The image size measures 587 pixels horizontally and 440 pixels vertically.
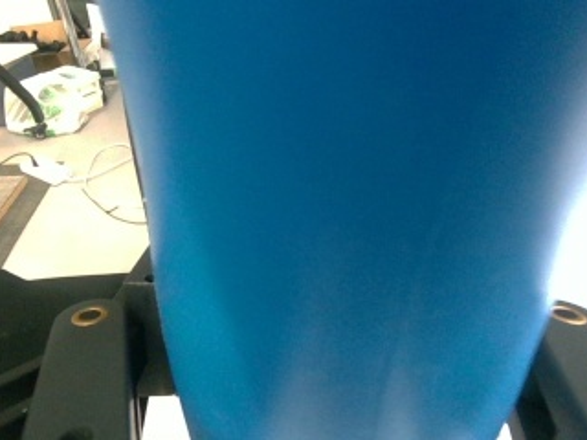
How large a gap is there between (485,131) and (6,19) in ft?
16.216

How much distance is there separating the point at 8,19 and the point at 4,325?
15.187 ft

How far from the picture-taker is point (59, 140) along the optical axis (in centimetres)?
247.9

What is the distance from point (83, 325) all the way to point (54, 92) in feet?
11.782

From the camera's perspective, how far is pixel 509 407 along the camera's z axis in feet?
0.233

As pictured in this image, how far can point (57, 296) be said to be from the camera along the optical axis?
0.375m

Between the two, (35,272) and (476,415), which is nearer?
(476,415)

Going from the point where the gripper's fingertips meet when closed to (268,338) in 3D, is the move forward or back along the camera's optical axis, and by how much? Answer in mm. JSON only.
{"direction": "back", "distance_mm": 58}

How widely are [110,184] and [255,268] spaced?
2151 millimetres

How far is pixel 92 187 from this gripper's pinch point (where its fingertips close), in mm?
2117

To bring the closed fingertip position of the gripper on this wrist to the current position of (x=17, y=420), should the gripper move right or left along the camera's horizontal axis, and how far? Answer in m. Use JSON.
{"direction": "left", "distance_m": 0.046}

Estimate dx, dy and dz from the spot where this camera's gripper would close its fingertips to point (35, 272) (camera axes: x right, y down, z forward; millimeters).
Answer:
(-1011, 196, 1374)

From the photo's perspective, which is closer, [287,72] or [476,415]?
[287,72]

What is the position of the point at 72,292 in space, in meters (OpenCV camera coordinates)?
(-0.220, 0.072, 0.381)

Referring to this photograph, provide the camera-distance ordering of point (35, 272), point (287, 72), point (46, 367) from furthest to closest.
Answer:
point (35, 272), point (46, 367), point (287, 72)

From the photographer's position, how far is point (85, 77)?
3.161m

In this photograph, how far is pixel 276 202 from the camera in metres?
0.046

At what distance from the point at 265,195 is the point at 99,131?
113.42 inches

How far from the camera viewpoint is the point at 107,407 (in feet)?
0.174

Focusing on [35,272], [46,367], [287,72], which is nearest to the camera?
[287,72]

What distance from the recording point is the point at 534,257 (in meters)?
0.052

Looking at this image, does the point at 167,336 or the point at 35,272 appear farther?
the point at 35,272

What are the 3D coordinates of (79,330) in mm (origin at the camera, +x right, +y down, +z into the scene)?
(-39, 20, 69)

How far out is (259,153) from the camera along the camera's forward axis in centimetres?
4.3

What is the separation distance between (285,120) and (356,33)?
0.010 meters

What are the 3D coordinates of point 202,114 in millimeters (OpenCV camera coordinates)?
(-10, -11, 43)

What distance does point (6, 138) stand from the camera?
99.73 inches
